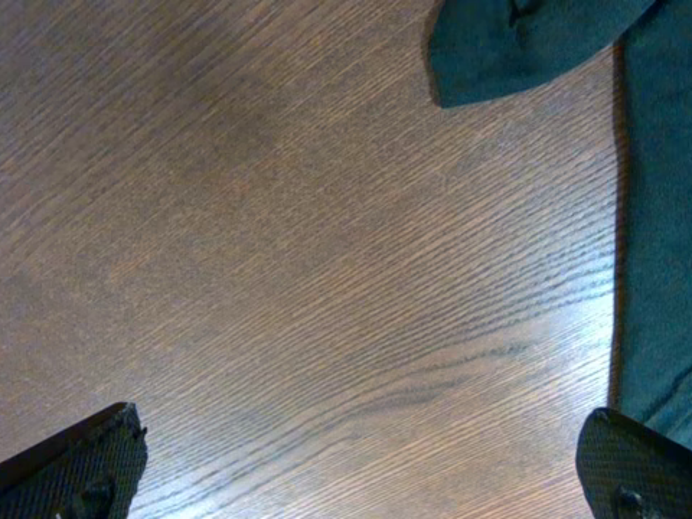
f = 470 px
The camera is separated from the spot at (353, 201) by 8.2 in.
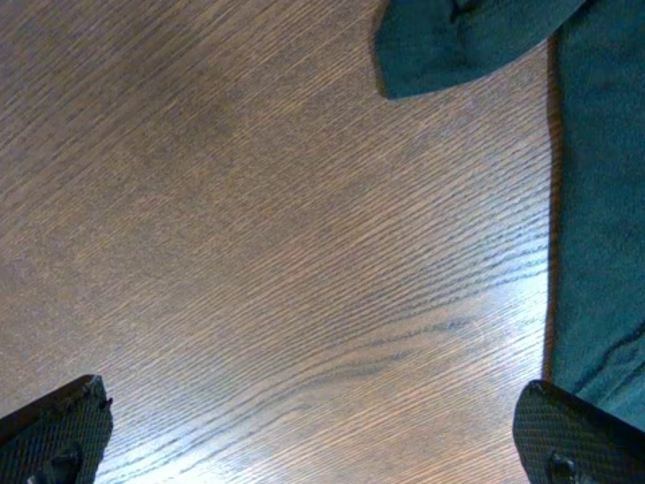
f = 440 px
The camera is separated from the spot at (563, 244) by 8.2 in.
